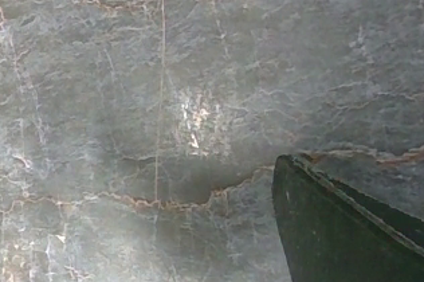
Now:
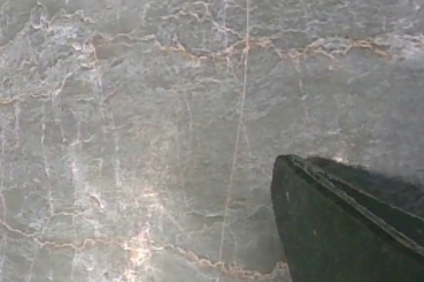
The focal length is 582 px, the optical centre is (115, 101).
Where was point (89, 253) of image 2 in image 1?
[18, 214]
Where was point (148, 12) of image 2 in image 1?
out of view
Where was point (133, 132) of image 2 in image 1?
[53, 88]
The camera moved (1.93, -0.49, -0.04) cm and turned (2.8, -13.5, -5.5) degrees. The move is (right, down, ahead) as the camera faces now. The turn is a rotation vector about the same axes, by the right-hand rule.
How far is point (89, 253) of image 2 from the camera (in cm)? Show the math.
Match in image 1: (18, 214)
Lens distortion: small
With the camera's turn undone = (18, 214) rotated by (-2.8, 13.5, 5.5) degrees = (144, 239)
Shift in x = 144 - 89 = 55 px
Pixels from centre = 144 - 115 = 29 px
Depth = (focal length · move right - pixels from centre · move ahead) / shift = (582 · 1.93 - 29 · (-0.04)) / 55 = (1123.26 - (-1.16)) / 55 = 1124.42 / 55 = 20.4 cm
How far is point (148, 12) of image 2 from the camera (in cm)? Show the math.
Match in image 1: out of view, so can't triangulate
Depth ≈ 19.5 cm
